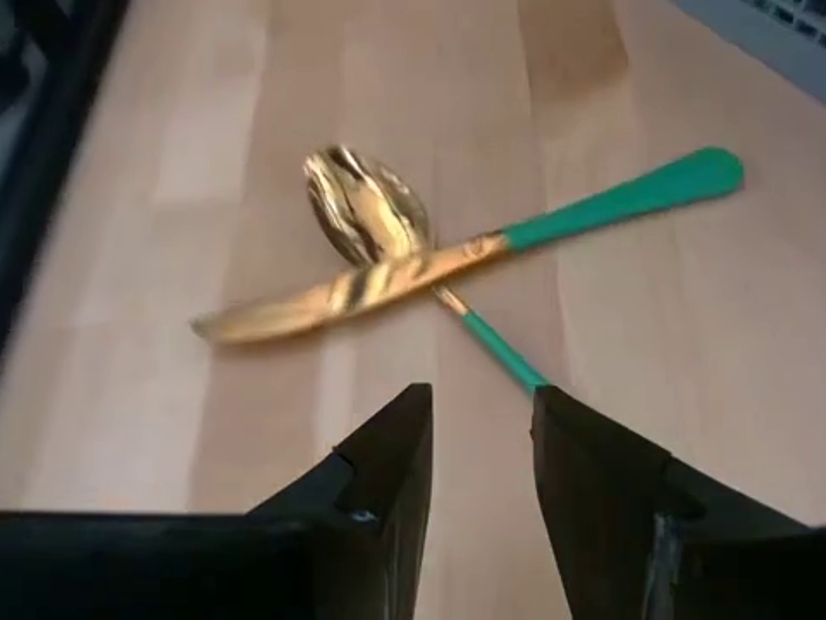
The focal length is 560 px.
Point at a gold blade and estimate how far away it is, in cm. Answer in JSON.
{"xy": [376, 285], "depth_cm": 22.6}
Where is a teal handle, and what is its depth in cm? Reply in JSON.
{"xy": [704, 174], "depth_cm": 22.9}
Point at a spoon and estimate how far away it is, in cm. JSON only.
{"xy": [370, 216], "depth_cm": 22.5}
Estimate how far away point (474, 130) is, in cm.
26.3
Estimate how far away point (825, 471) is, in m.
0.17
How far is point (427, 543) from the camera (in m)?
0.19
